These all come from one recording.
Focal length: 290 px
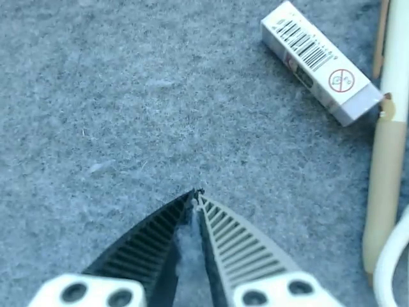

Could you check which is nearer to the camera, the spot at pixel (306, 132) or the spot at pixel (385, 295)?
the spot at pixel (385, 295)

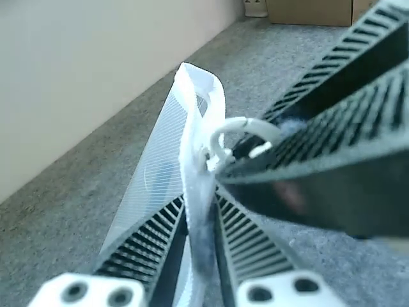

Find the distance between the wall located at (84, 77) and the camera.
45.7 cm

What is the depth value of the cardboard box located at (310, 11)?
48.0 cm

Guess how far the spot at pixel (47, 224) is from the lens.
35.2 cm

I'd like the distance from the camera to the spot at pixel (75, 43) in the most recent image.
43.5 cm

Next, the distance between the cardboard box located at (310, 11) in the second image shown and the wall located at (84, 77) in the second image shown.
38.2 cm

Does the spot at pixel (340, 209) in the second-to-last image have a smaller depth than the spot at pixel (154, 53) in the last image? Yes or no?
yes

